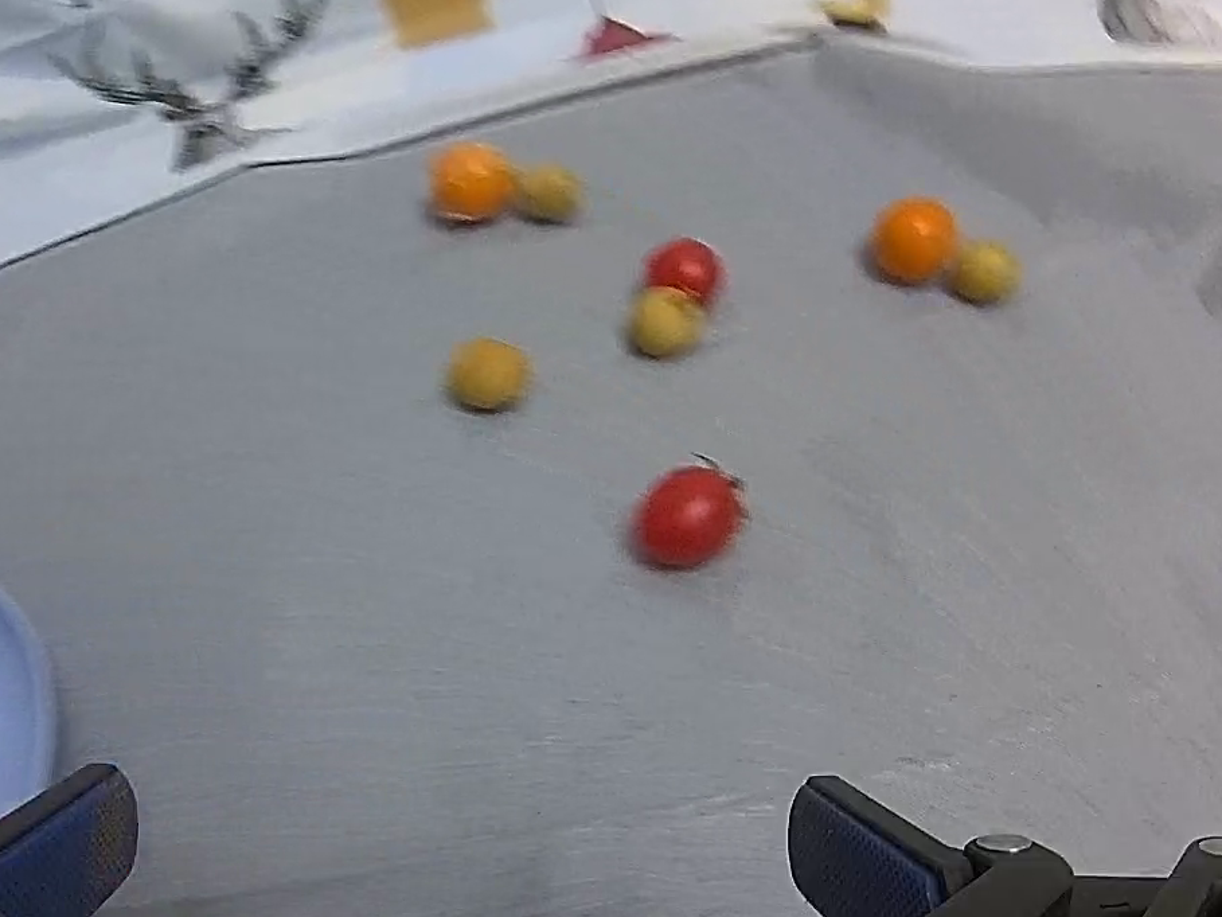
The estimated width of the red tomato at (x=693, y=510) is 2.9cm.
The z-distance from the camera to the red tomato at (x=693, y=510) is 30.0cm.
